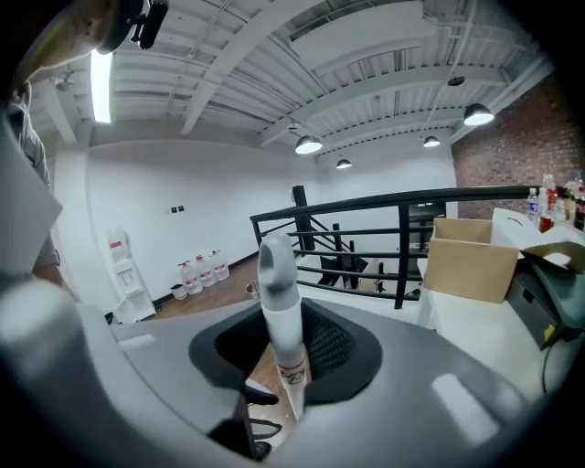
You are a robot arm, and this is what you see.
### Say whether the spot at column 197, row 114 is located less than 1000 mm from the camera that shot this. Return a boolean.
False

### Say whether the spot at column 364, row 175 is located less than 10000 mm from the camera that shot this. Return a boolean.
True

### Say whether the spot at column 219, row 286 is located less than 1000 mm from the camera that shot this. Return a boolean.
False

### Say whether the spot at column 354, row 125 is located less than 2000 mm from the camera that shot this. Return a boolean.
False

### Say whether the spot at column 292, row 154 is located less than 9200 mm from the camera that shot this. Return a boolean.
True

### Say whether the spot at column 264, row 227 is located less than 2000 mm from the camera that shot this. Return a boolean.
False

